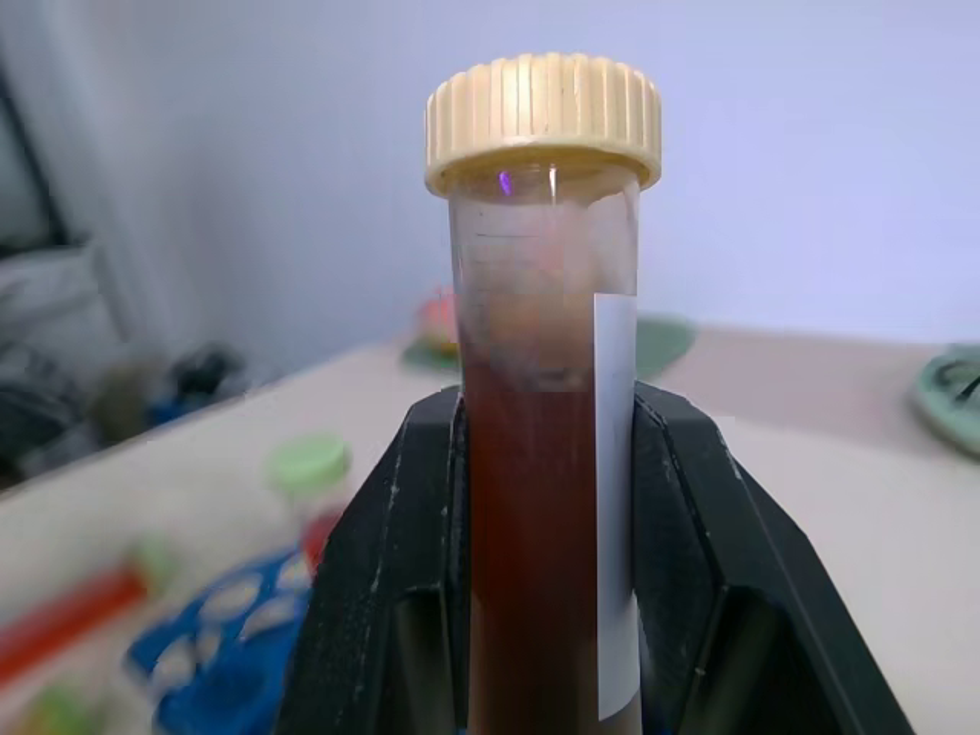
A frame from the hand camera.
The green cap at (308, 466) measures 3.4 centimetres across.
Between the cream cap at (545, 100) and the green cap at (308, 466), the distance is 21.7 centimetres.
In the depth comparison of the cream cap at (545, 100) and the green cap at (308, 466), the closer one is the cream cap.
